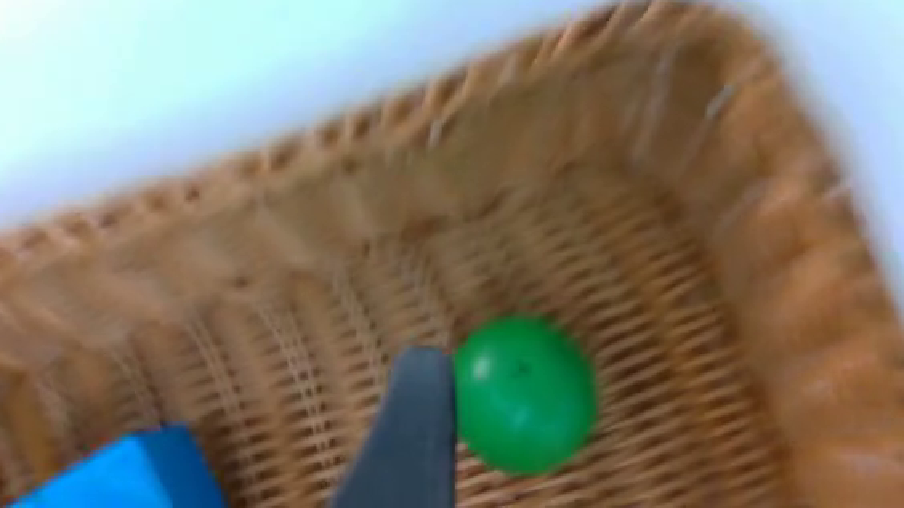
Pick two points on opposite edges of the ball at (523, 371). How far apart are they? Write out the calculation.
Actual size ≈ 4.4 cm
Endpoints: (520, 316), (530, 474)
Size in the image = √((530 − 520)² + (474 − 316)²) = 158 px
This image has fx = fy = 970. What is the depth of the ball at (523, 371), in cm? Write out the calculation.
Depth = focal length × actual size ÷ size in the image = 970 × 4.4 ÷ 158 = 27.0 cm
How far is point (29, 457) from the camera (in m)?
0.31
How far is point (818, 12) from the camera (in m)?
0.33
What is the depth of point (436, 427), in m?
0.10
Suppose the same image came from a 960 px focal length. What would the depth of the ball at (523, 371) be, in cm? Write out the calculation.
Depth = focal length × actual size ÷ size in the image = 960 × 4.4 ÷ 158 = 26.7 cm
